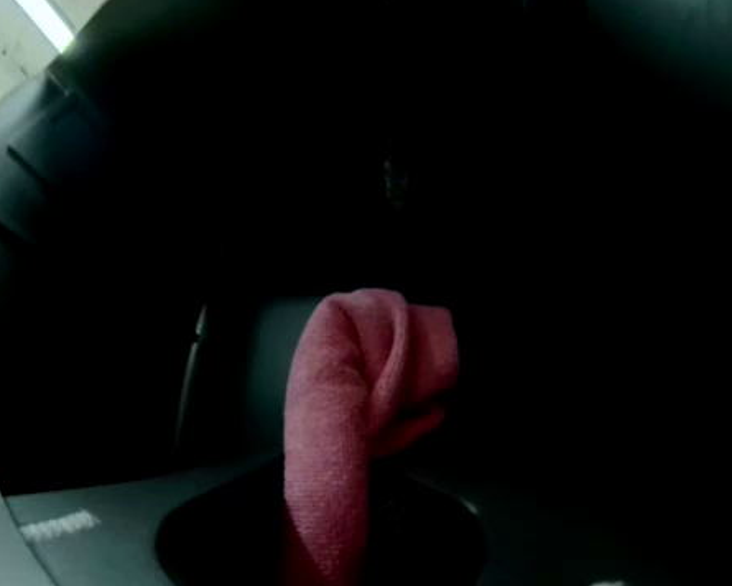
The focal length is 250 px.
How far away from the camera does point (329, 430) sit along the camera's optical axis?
6.6 cm

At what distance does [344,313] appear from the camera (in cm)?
9.5

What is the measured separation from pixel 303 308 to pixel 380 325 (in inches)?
6.45

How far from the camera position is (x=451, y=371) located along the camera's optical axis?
10.2 centimetres

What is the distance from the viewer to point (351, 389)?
0.077 metres

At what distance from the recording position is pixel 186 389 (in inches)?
8.48

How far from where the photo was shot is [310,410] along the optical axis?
0.070 metres

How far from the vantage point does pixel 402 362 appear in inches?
3.62

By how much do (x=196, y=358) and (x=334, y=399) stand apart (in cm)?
24.5

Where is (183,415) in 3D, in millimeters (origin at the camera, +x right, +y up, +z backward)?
(-192, -128, -200)

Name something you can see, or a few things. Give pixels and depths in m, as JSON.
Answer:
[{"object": "cloth", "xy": [351, 430], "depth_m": 0.069}]

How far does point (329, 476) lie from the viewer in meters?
0.059

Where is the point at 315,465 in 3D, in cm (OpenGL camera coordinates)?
(-1.4, -5.0, -6.1)

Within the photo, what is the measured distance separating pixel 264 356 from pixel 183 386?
0.106 metres
